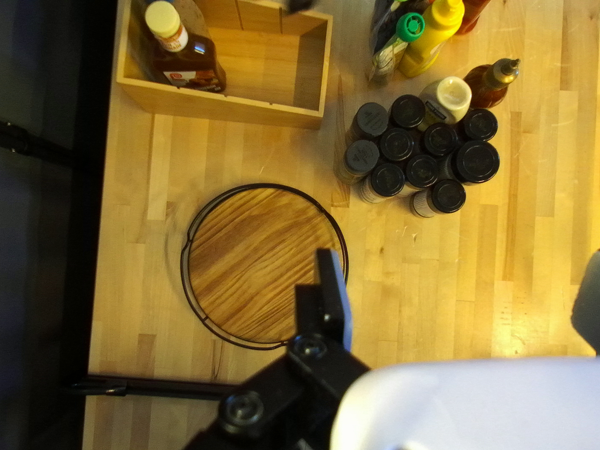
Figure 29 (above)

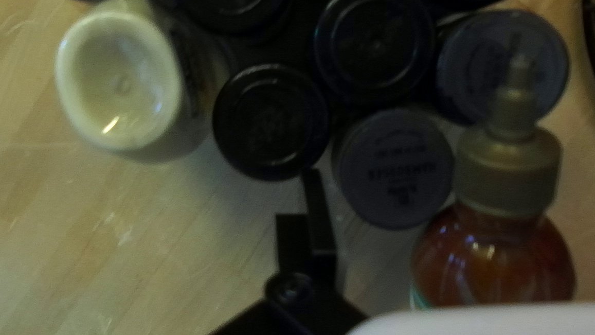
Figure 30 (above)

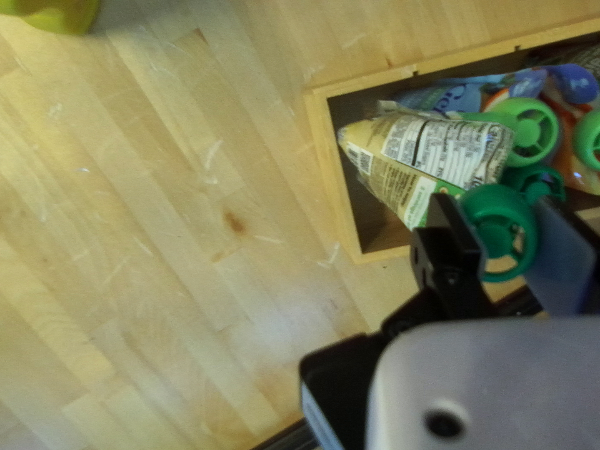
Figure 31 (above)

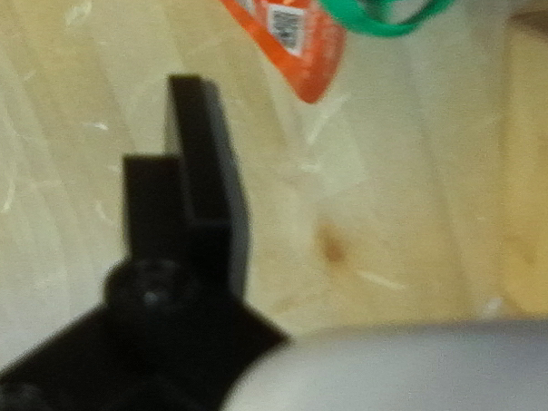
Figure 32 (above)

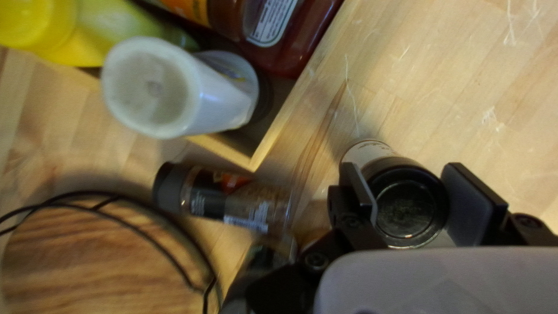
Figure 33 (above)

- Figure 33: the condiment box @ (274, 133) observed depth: 20.2 centimetres
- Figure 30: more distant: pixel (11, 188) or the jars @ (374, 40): Pixel (11, 188)
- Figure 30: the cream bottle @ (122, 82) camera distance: 16.6 centimetres
